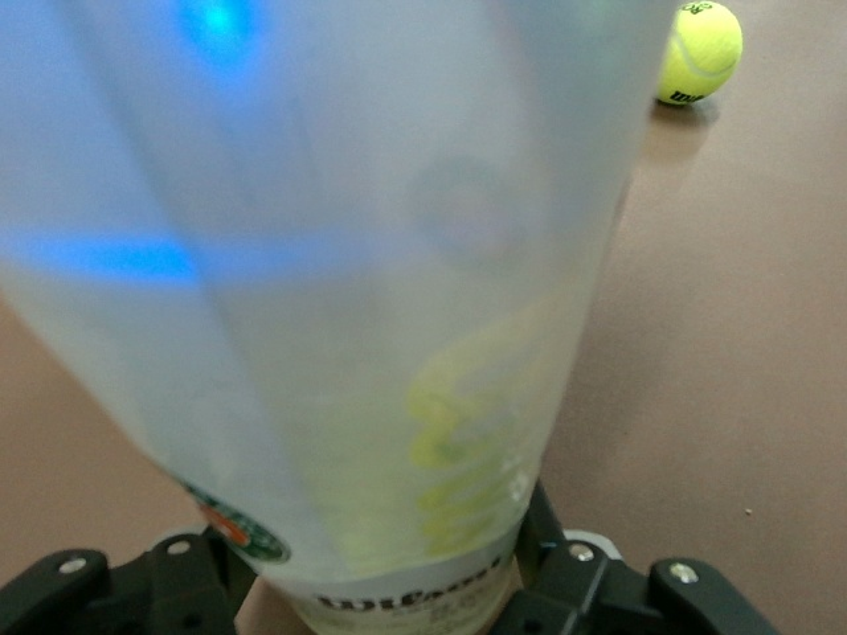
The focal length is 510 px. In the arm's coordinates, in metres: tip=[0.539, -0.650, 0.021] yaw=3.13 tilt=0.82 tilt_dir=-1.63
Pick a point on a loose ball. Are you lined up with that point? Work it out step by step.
Loose ball: at (699, 53)
Where the gripper would land if it went straight down: (395, 517)
Error right in the image ≈ 0.200 m
Error up in the image ≈ 0.307 m
Image right, in the arm's axes = (cos(yaw), sin(yaw)) = (cos(3.13), sin(3.13)) = (-1.000, 0.012)
Image up, in the arm's axes = (-sin(yaw), cos(yaw)) = (-0.012, -1.000)
Move = error right * image right + error up * image up = 0.200 * (-1.000, 0.012) + 0.307 * (-0.012, -1.000) = (-0.204, -0.305) m
New position = tip + move = (0.539, -0.650) + (-0.204, -0.305) = (0.335, -0.955) m
Distance to move = sqrt((-0.204)^2 + (-0.305)^2) = 0.367 m
Lined up (within 0.02 m)? 0.367 >= 0.02, so no
